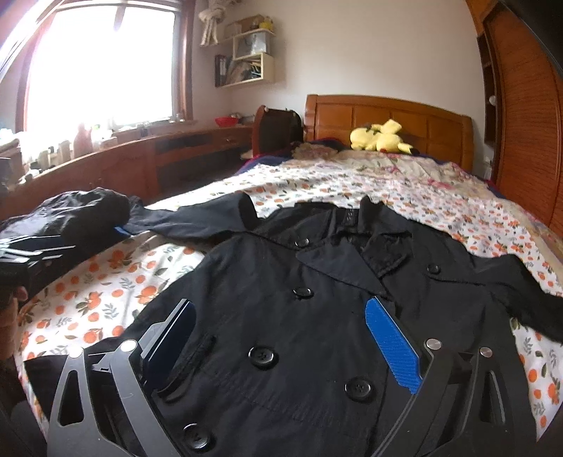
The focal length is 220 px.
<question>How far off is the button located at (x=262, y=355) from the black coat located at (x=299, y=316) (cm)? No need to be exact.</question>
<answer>6 cm</answer>
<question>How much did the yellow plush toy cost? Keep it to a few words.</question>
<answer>Can't tell from the photo</answer>
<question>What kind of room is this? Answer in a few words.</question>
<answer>A bedroom</answer>
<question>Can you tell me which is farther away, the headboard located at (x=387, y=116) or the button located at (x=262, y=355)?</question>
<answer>the headboard</answer>
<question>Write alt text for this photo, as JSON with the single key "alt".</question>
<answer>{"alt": "A black coat with buttons spread out on a bed with a floral cover, with a yellow plush toy near the wooden headboard."}</answer>
